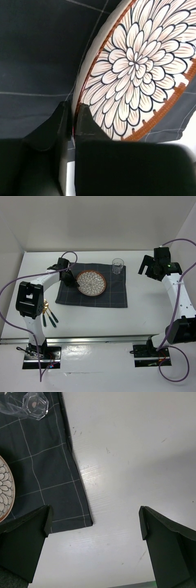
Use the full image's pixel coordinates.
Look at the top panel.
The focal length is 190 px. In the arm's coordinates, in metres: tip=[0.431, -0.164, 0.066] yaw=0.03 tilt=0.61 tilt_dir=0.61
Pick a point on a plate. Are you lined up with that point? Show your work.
Plate: pixel (154, 50)
Where the gripper would land if lowered straight down: (51, 82)
Error right in the image ≈ 0.124 m
Error up in the image ≈ 0.011 m
Image right, in the arm's axes = (cos(yaw), sin(yaw)) = (cos(0.03), sin(0.03)) = (1.000, 0.030)
Image up, in the arm's axes = (-sin(yaw), cos(yaw)) = (-0.030, 1.000)
Move = error right * image right + error up * image up = 0.124 * (1.000, 0.030) + 0.011 * (-0.030, 1.000) = (0.124, 0.015) m
New position = tip + move = (0.431, -0.164) + (0.124, 0.015) = (0.555, -0.149) m
Length of the move = sqrt(0.124^2 + 0.015^2) = 0.125 m
Lined up (within 0.02 m)? 0.125 >= 0.02, so no
